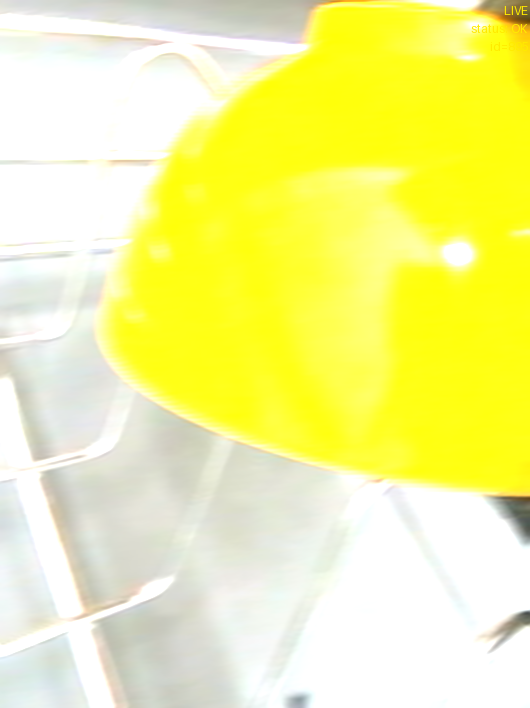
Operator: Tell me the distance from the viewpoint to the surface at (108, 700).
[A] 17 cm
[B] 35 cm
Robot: [A] 17 cm
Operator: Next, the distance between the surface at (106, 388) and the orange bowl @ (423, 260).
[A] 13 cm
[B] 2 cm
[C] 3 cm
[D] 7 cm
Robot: [A] 13 cm
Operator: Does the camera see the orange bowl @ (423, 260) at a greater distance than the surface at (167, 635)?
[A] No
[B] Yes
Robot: [A] No
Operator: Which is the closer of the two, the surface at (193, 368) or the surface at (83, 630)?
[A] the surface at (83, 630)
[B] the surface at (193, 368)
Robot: [B] the surface at (193, 368)
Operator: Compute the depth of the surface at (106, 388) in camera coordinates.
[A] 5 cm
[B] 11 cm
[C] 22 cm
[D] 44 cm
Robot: [C] 22 cm
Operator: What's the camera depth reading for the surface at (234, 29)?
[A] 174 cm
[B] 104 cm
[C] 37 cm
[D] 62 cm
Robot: [C] 37 cm
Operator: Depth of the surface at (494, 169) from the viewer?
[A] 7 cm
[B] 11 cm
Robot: [B] 11 cm
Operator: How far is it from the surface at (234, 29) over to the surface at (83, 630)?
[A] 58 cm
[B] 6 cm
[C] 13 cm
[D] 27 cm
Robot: [D] 27 cm
